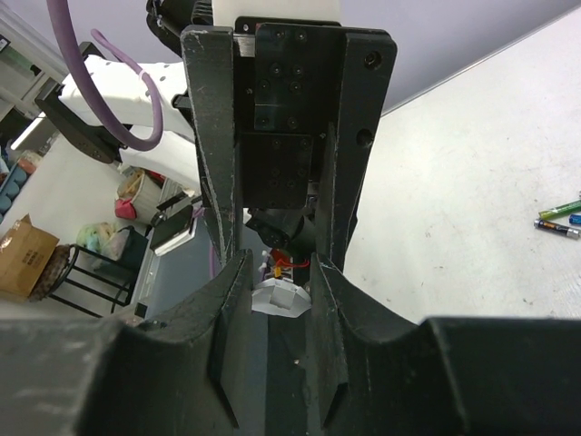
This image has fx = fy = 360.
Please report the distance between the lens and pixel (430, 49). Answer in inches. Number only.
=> 25
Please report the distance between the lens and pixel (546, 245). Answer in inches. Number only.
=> 15
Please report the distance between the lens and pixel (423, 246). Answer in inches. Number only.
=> 19
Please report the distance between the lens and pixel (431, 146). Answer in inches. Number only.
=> 22
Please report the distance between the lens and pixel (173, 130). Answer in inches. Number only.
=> 14
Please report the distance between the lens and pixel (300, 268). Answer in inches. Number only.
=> 23
